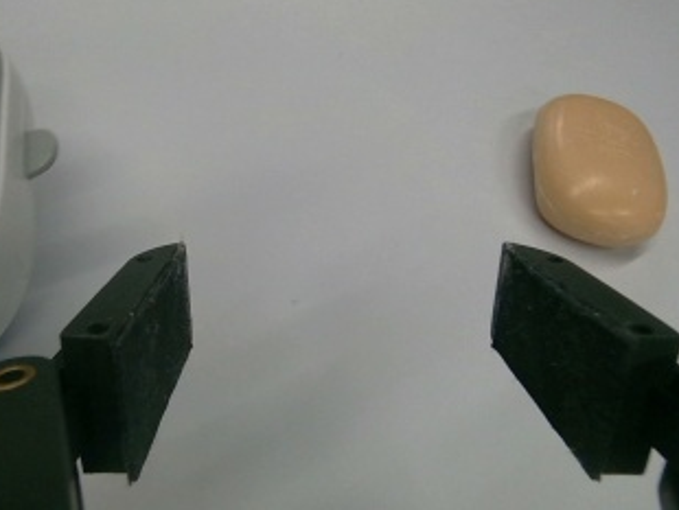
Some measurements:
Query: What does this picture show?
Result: Two black gripper fingers are open over a plain pale surface, with a smooth tan object that looks like a bar of soap at the upper right and part of a white object with a grey tab at the left edge.
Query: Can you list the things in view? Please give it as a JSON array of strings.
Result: ["smooth tan rounded object", "white object with a small grey tab, partly in view", "two black gripper fingers", "plain pale grey surface"]
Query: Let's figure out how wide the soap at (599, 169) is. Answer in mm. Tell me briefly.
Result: The soap at (599, 169) has a width of 58 millimeters.
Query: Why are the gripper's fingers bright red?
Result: They aren't red; the gripper's fingers are black.
